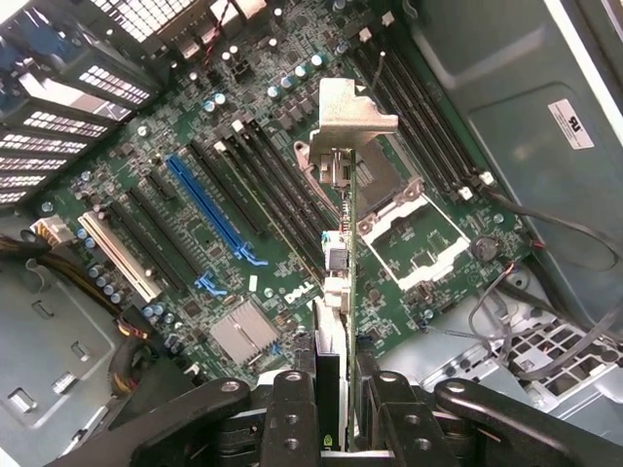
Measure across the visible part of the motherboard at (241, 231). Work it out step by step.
Actual size ≈ 31.8 cm
Endpoints: (122, 308), (447, 101)
Size in pixels = √((447 - 122)² + (308 - 101)²) = 385 px
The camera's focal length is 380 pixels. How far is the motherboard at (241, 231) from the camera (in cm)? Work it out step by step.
Depth = focal length · actual size / size in pixels = 380 · 31.8 / 385 = 31.4 cm
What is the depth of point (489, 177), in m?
0.299
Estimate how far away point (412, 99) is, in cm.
30.2
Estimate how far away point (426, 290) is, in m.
0.323
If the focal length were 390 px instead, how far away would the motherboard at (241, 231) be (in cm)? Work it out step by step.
Depth = focal length · actual size / size in pixels = 390 · 31.8 / 385 = 32.2 cm
